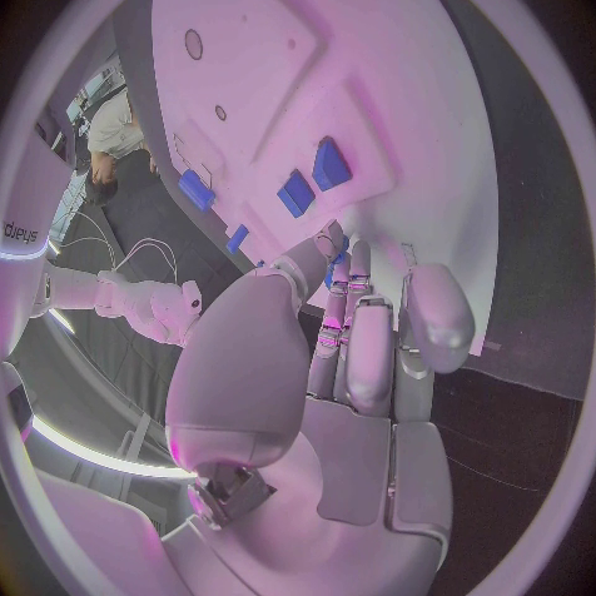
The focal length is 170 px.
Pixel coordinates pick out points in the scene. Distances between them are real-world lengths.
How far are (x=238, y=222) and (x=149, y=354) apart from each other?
128.2 cm

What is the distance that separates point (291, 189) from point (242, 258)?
48.3 centimetres

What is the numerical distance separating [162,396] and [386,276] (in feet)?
4.861

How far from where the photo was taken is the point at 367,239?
0.127 metres

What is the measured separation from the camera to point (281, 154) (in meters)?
0.112

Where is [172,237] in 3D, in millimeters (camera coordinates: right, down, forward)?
(-1010, -392, 1123)

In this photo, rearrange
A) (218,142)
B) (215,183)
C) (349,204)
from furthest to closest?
(215,183)
(218,142)
(349,204)

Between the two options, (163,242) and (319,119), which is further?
(163,242)

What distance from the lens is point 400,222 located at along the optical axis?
0.096 m

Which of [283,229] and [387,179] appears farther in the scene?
[283,229]

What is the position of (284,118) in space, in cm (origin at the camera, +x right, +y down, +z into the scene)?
(-0.9, -9.6, 9.0)

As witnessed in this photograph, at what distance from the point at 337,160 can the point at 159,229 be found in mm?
1580

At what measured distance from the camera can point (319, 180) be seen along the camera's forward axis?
3.33 inches

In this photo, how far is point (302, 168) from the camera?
0.109 metres

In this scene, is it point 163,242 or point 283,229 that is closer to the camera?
point 283,229

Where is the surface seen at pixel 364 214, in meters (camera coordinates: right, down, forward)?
(0.048, -0.048, 0.112)

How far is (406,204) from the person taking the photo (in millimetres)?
84

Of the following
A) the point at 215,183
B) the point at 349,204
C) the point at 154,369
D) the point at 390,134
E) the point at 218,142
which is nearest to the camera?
the point at 390,134

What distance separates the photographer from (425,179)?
0.218ft

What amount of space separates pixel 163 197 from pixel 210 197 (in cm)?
148.5

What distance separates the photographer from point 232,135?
0.397 ft

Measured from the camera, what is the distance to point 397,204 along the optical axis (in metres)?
0.089
